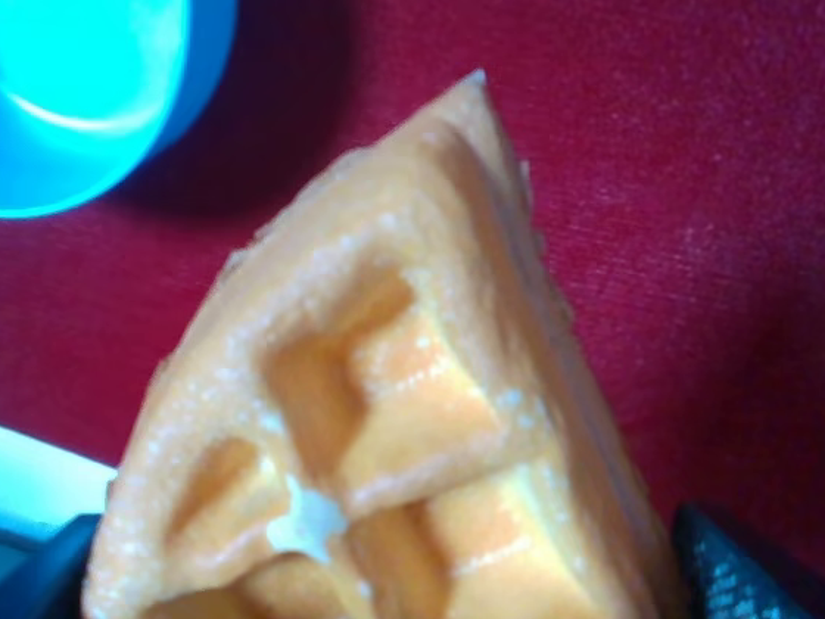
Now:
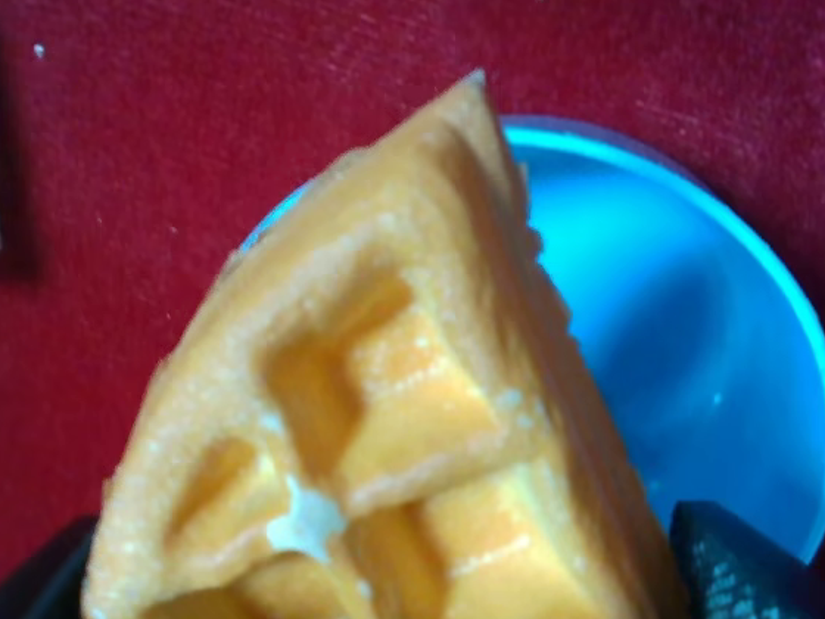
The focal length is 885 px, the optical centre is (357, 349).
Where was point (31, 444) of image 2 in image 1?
out of view
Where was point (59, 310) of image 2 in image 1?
out of view
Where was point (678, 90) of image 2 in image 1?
out of view
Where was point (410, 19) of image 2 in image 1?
out of view
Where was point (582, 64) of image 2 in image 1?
out of view
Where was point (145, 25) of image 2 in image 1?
out of view
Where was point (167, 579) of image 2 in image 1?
moved
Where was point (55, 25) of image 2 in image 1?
out of view
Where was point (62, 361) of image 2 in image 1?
out of view
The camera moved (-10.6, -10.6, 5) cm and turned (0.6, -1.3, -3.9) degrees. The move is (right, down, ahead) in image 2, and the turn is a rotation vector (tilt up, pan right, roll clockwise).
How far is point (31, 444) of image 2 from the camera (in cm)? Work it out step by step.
Same point in image 1: out of view, so can't triangulate
Depth ~ 25.7 cm
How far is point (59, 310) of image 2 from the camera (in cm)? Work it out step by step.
Same point in image 1: out of view, so can't triangulate
Depth ~ 23.8 cm
